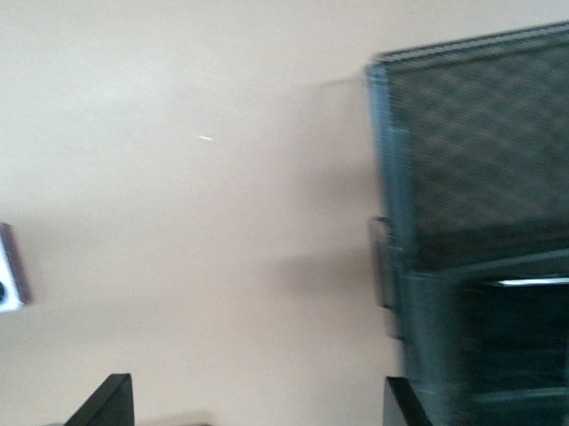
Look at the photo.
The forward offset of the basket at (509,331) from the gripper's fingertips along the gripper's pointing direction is 5 inches.
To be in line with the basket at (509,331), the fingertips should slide 6 inches right.
